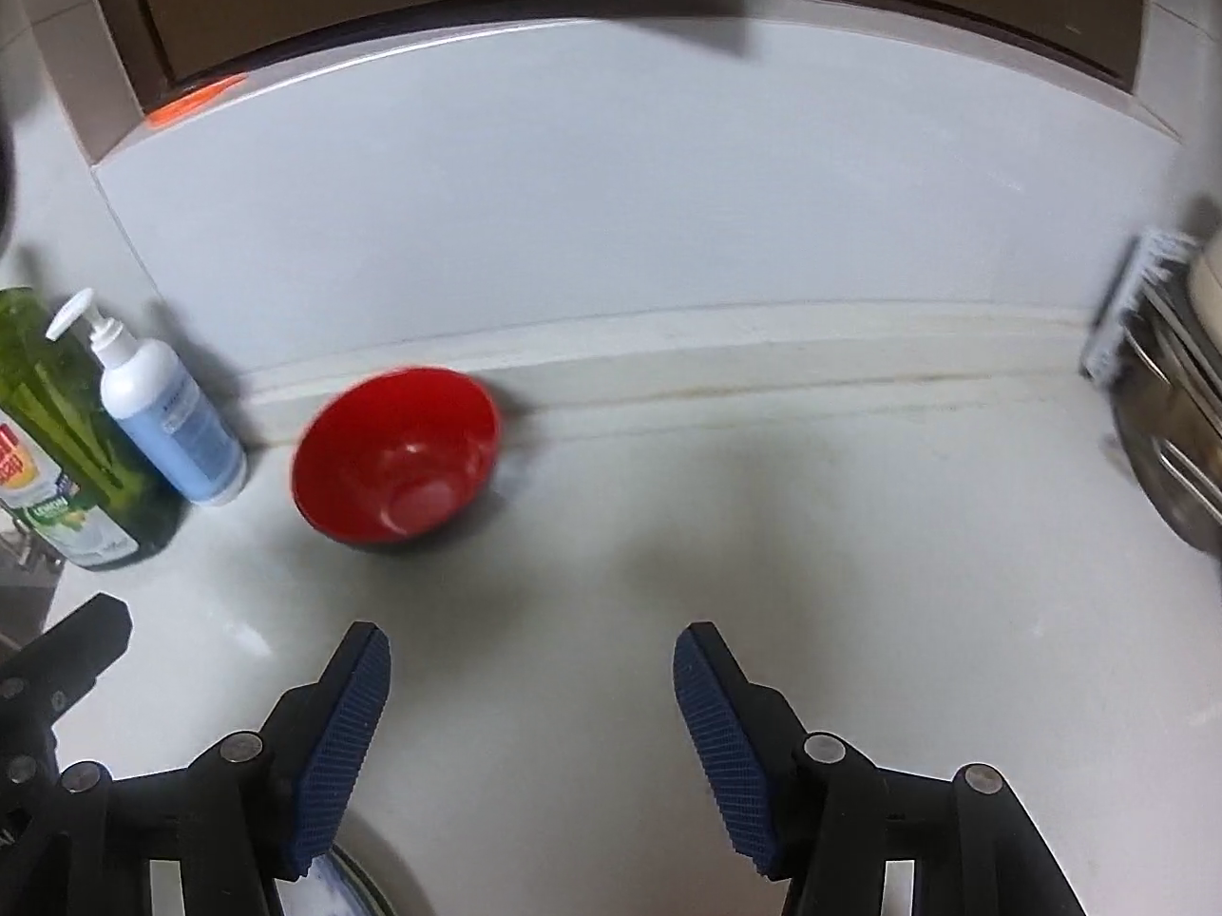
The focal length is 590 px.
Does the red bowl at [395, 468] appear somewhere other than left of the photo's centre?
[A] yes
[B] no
[B] no
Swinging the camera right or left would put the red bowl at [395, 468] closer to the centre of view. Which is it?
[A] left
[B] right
[A] left
